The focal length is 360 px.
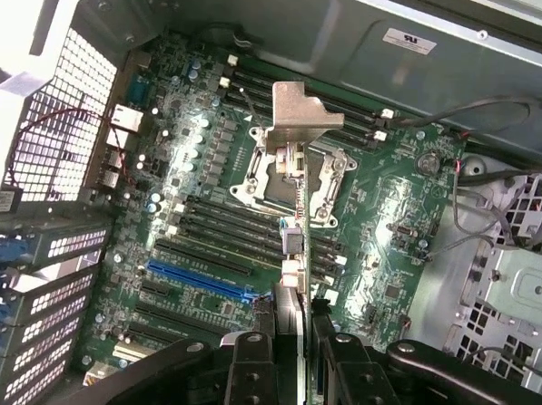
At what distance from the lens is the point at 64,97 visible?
23.2 centimetres

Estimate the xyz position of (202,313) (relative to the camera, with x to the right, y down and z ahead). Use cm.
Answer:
(-6.3, 10.2, 32.8)

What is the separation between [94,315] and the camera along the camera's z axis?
327mm

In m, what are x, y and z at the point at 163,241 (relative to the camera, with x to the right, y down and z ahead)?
(-0.097, 0.035, 0.323)

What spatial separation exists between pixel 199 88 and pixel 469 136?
0.26 meters

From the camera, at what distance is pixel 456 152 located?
33.2 cm

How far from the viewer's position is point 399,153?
0.33m

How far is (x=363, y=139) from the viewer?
1.071ft

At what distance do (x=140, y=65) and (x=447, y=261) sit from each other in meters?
0.33

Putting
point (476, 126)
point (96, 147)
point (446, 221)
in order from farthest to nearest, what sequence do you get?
point (446, 221) > point (476, 126) > point (96, 147)

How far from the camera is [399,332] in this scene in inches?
13.05

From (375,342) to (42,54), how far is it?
1.103 ft

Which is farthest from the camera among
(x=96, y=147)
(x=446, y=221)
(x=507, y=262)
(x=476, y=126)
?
(x=446, y=221)

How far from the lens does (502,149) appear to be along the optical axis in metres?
0.34

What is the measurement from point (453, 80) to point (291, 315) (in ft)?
0.68

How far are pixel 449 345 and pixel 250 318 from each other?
20.1 centimetres

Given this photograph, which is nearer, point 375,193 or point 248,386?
point 248,386

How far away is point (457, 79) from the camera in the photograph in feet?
0.80

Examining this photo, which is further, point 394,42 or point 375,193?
point 375,193

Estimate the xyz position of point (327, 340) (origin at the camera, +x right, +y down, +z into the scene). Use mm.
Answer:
(18, 44, 112)

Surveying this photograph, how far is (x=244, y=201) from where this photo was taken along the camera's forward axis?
1.070 ft

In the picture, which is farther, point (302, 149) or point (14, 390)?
point (14, 390)

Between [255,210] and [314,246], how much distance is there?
0.06 metres
